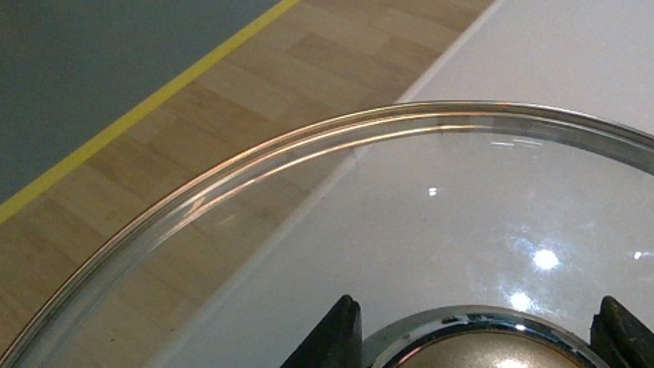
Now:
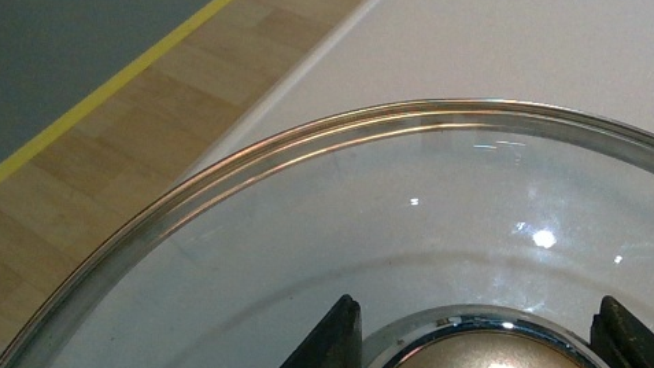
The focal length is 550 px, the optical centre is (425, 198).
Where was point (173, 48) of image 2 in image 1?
[214, 65]
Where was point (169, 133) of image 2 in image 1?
[210, 143]
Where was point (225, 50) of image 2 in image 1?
[262, 69]
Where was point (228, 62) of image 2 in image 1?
[264, 80]
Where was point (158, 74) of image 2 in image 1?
[201, 88]
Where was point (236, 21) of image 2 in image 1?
[272, 43]
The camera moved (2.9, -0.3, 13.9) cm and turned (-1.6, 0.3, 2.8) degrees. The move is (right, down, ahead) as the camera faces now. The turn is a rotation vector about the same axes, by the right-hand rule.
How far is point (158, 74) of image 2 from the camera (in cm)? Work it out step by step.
Match in image 1: (201, 88)
Lens distortion: small
Corrected for the turn = (201, 88) rotated by (1.6, -0.3, -2.8) degrees = (191, 83)
Disparity in x = 191 - 158 = 33 px
Pixels from centre = 191 - 425 = -234 px
Depth = (focal length * move right - pixels from centre * move ahead) / disparity = (550 * 2.9 - (-234) * 13.9) / 33 = (1595 - (-3252.6)) / 33 = 4847.6 / 33 = 146.9 cm
